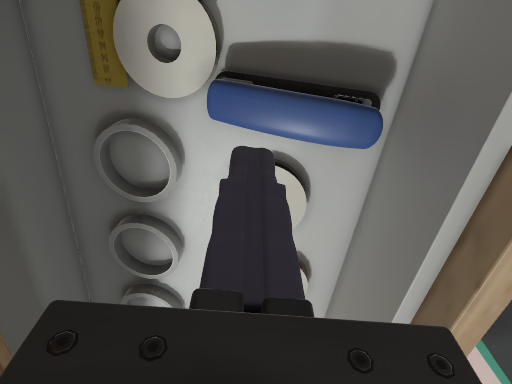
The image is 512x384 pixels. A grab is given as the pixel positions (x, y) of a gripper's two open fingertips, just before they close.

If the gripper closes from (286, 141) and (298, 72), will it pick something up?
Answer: Yes

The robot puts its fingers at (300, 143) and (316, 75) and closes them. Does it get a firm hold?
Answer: Yes

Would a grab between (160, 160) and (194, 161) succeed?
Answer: Yes

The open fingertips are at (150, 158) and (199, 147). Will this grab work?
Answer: Yes

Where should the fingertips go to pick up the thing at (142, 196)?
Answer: [[157, 176], [178, 196]]

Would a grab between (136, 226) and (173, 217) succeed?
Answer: No

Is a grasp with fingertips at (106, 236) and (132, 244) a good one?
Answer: Yes

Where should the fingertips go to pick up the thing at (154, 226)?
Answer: [[165, 254], [186, 267]]

